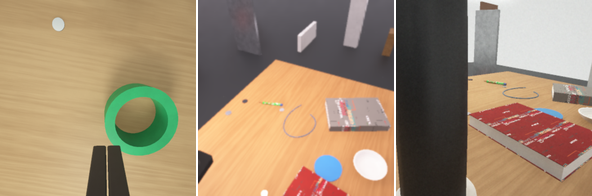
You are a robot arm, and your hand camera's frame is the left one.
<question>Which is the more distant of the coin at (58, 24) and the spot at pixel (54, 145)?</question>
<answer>It would be the spot at pixel (54, 145).</answer>
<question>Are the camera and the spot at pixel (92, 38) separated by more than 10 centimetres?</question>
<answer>Yes.</answer>
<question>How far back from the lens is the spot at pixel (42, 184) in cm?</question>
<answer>27.7 centimetres from the camera.</answer>
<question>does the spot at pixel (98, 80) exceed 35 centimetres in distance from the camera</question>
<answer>No.</answer>
